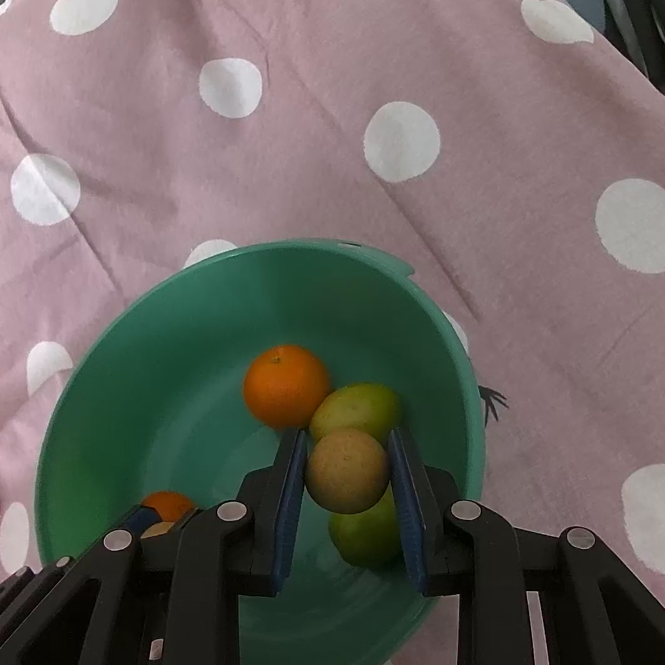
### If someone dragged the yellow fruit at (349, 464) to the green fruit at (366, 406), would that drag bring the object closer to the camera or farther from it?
farther

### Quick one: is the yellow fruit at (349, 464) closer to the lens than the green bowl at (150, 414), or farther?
closer

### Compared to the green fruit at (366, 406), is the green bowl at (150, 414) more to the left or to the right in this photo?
left

